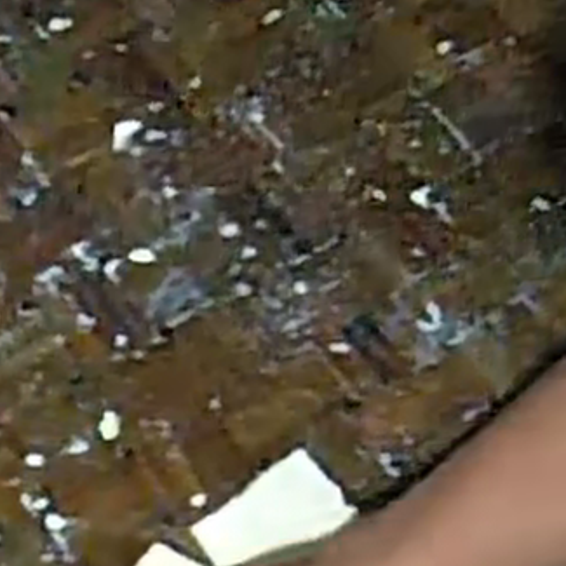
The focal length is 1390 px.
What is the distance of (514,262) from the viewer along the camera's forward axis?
739mm

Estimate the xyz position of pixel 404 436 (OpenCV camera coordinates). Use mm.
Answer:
(59, 75, 678)

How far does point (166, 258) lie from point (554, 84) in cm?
24.8

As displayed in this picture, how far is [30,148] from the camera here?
0.788 metres

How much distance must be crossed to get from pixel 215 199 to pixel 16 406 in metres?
0.162

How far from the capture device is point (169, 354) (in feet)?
2.344

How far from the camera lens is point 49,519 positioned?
2.154 ft

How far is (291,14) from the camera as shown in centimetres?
84.1

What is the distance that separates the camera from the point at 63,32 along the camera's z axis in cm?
83.4

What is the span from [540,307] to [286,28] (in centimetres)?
24.0

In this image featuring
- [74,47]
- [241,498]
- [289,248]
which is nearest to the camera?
[241,498]

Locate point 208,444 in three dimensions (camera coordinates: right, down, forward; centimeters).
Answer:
(-3.7, 8.0, 68.2)

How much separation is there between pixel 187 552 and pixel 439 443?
0.135 meters

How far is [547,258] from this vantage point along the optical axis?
74.0 centimetres

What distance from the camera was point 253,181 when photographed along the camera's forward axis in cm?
77.6

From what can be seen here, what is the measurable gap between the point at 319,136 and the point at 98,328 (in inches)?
6.80

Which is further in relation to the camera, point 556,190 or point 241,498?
point 556,190

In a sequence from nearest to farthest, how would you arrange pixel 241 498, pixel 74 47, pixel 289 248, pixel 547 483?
pixel 547 483 < pixel 241 498 < pixel 289 248 < pixel 74 47

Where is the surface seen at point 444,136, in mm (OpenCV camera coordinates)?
(92, -83, 791)

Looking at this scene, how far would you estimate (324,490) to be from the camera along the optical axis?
2.153 feet

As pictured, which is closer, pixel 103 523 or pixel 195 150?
pixel 103 523

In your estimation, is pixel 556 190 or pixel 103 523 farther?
pixel 556 190

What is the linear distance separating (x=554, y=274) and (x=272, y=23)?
0.235 metres
